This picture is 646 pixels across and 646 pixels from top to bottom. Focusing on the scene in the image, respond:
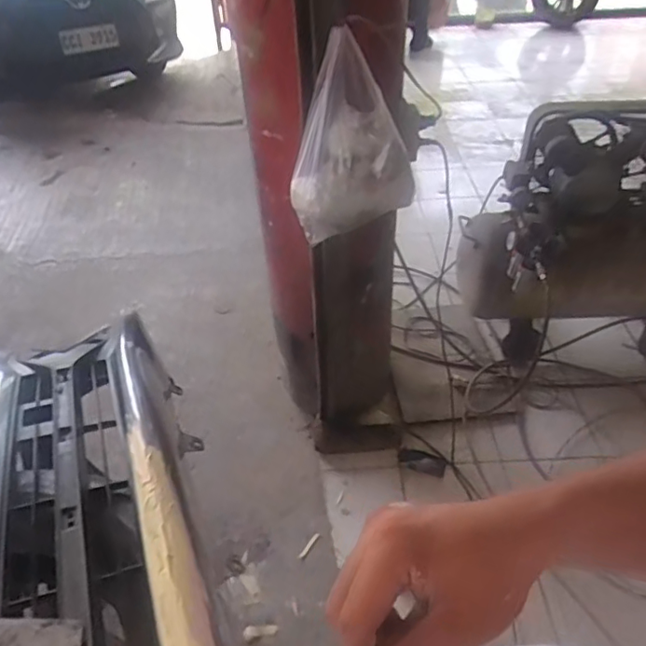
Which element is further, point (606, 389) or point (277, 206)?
point (606, 389)

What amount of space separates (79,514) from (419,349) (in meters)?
1.647

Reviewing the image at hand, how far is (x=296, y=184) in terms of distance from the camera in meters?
1.189

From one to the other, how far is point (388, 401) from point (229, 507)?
2.127 ft

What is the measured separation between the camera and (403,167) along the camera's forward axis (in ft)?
3.928

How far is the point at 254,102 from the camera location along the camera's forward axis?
51.92 inches

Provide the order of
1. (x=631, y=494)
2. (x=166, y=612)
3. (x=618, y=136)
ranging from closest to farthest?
(x=631, y=494), (x=166, y=612), (x=618, y=136)

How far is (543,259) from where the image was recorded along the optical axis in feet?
5.470

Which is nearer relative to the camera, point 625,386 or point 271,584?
point 271,584

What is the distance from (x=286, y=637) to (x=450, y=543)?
1302 mm

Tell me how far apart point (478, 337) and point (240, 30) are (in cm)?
145.3

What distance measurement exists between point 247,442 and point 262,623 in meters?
0.609

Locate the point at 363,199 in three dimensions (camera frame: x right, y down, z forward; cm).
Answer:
(8.5, -26.4, 121.1)

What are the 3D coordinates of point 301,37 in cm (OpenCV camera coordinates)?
(-4.2, -55.4, 110.3)

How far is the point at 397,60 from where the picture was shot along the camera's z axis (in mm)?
1249

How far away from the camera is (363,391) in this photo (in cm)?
189.4

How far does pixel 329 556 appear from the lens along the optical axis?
5.091 ft

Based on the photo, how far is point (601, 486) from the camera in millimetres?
338

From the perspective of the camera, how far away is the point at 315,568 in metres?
1.529

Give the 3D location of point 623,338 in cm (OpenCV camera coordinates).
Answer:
(112.5, 5.9, 213.6)

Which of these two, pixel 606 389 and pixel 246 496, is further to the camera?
pixel 606 389

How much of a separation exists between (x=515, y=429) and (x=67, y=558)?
5.111ft

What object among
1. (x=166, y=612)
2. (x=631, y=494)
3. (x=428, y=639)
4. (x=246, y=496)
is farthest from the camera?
(x=246, y=496)
